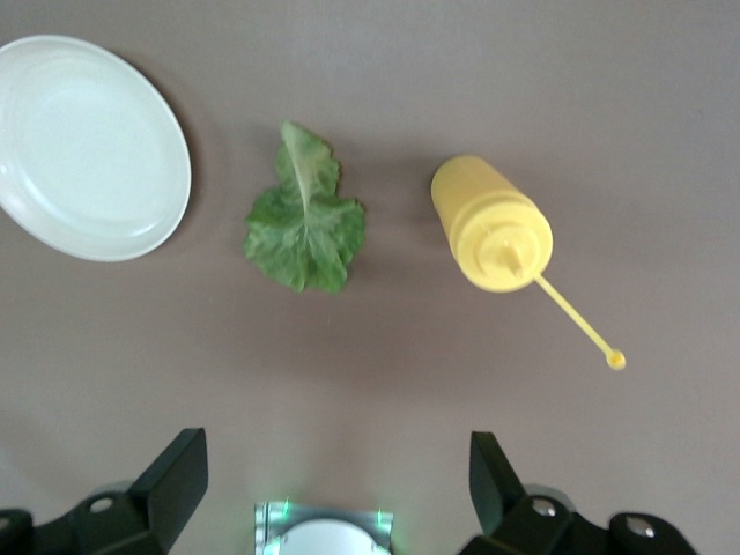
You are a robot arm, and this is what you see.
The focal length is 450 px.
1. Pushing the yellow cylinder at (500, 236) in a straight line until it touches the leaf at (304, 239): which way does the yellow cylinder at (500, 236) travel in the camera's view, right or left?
Left
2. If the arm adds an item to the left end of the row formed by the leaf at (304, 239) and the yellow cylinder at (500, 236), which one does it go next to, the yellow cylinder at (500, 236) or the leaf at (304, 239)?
The leaf
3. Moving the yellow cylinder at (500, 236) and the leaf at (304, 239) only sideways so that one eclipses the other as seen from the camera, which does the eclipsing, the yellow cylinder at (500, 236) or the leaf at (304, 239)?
The yellow cylinder
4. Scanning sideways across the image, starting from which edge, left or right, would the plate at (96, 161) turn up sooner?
Left
